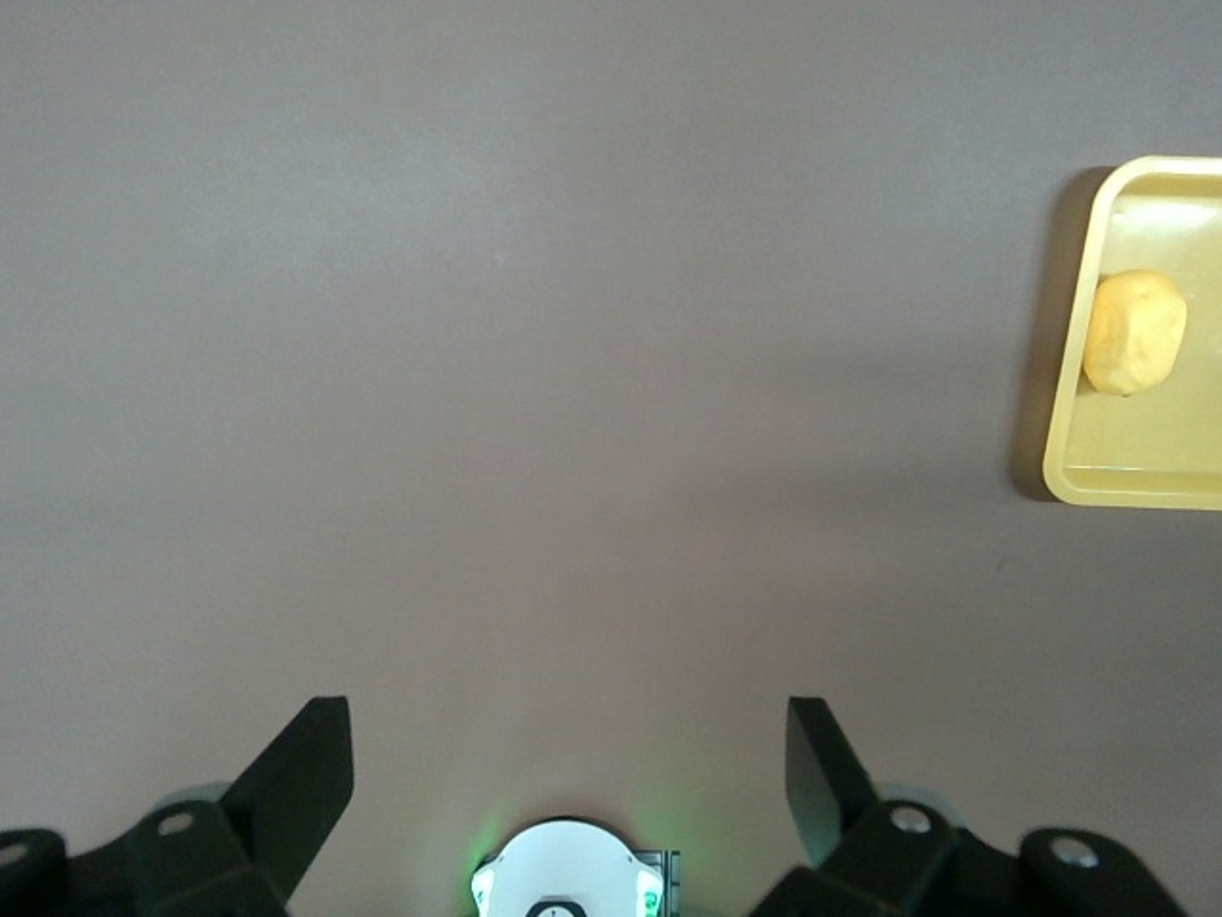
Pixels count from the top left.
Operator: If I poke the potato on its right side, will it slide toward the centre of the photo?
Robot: Yes
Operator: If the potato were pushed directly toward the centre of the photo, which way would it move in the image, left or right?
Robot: Left
